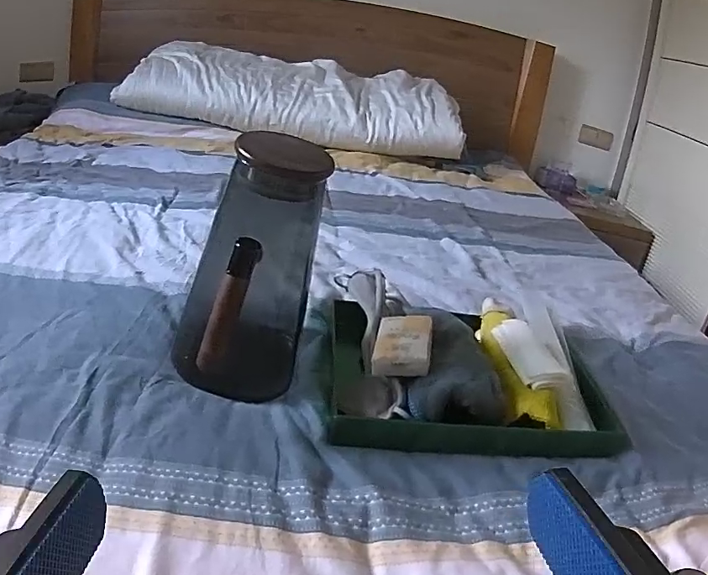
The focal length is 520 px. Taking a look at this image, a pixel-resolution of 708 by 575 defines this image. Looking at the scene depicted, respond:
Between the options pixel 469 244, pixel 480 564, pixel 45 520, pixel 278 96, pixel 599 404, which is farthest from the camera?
pixel 278 96

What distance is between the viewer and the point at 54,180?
0.97 metres

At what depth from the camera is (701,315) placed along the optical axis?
1.54 m

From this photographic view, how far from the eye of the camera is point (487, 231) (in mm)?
1064

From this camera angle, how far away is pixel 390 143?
57.07 inches

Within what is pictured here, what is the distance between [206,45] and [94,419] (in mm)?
1475

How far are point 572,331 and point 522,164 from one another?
1368mm

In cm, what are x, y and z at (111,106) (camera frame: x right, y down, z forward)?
(-74.2, -58.2, 143.6)

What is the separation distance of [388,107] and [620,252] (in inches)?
41.46

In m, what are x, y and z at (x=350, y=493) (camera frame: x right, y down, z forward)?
(-0.001, 0.167, 0.402)

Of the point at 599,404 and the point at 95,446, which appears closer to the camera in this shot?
the point at 95,446

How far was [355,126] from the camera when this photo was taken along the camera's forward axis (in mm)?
1435

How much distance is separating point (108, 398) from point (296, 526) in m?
0.22

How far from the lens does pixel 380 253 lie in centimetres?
85.4

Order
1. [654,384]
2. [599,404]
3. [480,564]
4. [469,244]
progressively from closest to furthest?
1. [480,564]
2. [599,404]
3. [654,384]
4. [469,244]

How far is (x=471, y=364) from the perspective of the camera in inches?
19.70

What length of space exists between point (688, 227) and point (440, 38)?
1.12 meters

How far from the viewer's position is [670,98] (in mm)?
1697

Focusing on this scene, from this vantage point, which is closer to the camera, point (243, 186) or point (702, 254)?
point (243, 186)

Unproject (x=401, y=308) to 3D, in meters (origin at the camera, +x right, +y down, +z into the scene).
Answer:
(0.054, 0.024, 0.593)

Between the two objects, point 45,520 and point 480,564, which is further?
point 480,564

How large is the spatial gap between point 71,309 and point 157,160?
71.8 cm

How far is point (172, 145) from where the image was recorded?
133.5cm
